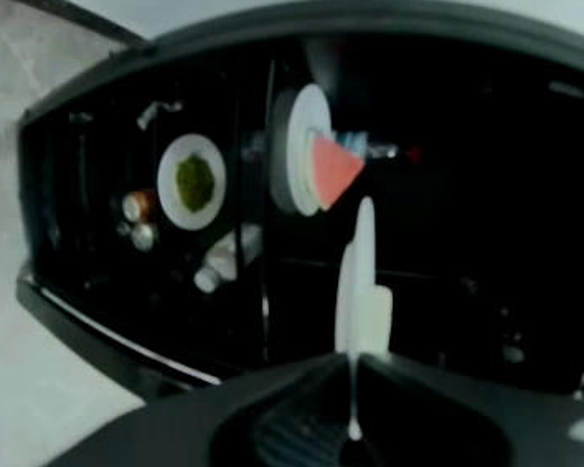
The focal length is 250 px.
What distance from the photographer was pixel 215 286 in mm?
423

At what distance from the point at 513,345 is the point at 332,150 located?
0.312 metres

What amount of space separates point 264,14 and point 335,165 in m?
0.172

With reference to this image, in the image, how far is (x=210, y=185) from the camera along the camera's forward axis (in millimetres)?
443

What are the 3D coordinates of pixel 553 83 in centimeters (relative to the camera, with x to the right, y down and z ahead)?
(21.6, -13.4, 11.9)

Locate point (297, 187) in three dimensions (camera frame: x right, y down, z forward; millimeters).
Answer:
(6, -50, 270)

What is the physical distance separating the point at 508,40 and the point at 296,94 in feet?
0.657

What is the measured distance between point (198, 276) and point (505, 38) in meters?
0.488

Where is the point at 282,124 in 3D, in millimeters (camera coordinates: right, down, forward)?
(-12, -112, 249)

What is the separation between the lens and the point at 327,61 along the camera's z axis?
20.3cm

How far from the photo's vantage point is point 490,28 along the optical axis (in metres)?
0.111

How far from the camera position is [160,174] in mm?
343

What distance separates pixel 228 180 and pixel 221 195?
33 mm

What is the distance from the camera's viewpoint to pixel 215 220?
483mm

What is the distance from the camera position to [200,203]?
1.400 ft

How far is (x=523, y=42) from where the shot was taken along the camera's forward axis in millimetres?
103

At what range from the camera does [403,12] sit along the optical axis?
0.132 m
